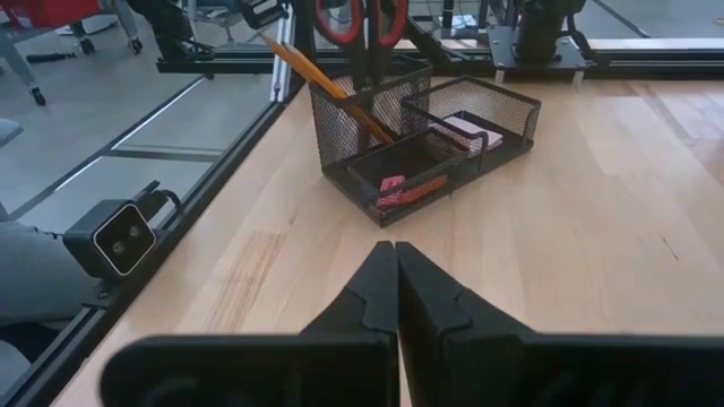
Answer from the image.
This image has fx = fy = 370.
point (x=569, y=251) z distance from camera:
11.2 inches
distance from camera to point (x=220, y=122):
93.9 inches
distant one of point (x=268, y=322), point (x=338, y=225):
point (x=338, y=225)
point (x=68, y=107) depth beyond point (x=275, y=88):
86.7 inches
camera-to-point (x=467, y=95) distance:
17.4 inches
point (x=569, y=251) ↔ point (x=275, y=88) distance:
17.3 inches
